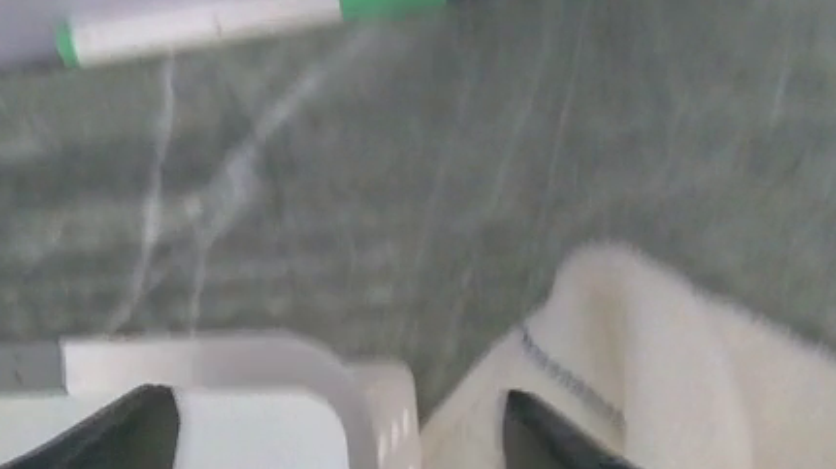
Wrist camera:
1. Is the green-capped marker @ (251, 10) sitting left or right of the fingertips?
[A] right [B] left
B
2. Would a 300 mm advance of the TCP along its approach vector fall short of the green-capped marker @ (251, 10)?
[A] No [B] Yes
A
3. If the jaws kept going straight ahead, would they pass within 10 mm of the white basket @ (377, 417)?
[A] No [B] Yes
A
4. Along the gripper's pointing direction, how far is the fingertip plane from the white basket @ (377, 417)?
10 mm.
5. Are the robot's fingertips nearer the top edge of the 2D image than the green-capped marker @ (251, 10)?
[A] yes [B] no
B
